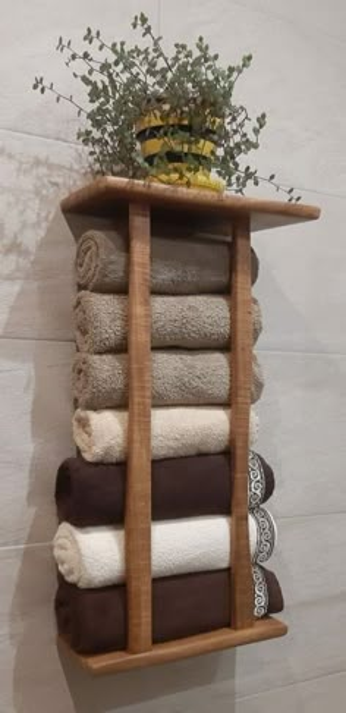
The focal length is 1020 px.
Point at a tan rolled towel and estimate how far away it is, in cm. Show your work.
Position in the image: (166, 379)
Endpoints: (72, 380), (261, 377)
Span in pixels = sqrt((261 - 72)**2 + (380 - 377)**2) = 189 px
Real span ~ 29.2 cm
Distance from the camera = focal length * real span / span in pixels = 1020 * 29.2 / 189 = 157.6 cm
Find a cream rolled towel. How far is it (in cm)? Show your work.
Position in the image: (167, 549)
Endpoints: (56, 558), (273, 534)
Span in pixels = sqrt((273 - 56)**2 + (558 - 534)**2) = 218 px
Real span ~ 33.4 cm
Distance from the camera = focal length * real span / span in pixels = 1020 * 33.4 / 218 = 156.3 cm
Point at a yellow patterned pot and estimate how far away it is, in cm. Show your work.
Position in the image: (179, 150)
Endpoints: (141, 119), (223, 187)
Span in pixels = sqrt((223 - 141)**2 + (187 - 119)**2) = 107 px
Real span ~ 16.1 cm
Distance from the camera = focal length * real span / span in pixels = 1020 * 16.1 / 107 = 153.5 cm
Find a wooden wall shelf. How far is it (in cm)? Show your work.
Position in the image: (141, 407)
Endpoints: (181, 657), (185, 191)
Span in pixels = sqrt((185 - 181)**2 + (657 - 191)**2) = 466 px
Real span ~ 70.2 cm
Distance from the camera = focal length * real span / span in pixels = 1020 * 70.2 / 466 = 153.7 cm
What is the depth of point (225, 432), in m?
1.632
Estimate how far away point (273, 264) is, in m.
1.889
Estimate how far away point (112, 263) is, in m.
1.528
